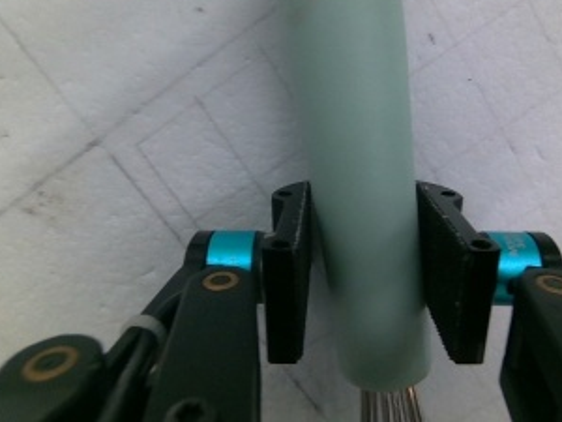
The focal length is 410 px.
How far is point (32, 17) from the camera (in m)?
0.092
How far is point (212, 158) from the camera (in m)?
0.101
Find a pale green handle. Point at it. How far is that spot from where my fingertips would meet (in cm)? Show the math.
Where the fingertips would meet: at (358, 223), depth ≈ 11.4 cm
Pale green handle: at (345, 14), depth ≈ 6.6 cm
Ahead = object depth − fingertip depth = 6.6 − 11.4 = -4.8 cm
Right of the fingertips ≈ -0.6 cm
Down from the fingertips ≈ -3.7 cm
Straight-line distance = √(ahead² + right² + down²) = √((-4.8)² + (-0.6)² + (-3.7)²) = 6.1 cm
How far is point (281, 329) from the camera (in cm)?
6.9
